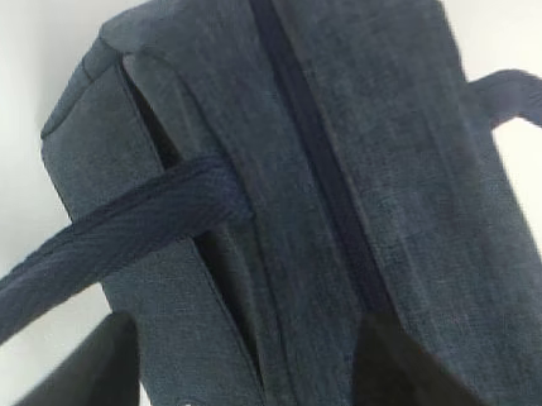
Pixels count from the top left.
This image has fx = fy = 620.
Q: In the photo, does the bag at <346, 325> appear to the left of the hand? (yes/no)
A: no
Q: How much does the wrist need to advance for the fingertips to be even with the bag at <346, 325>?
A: Close to 5.0 centimetres.
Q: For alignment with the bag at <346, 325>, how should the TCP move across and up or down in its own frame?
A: Go 2.8 centimetres right and 2.1 centimetres down.
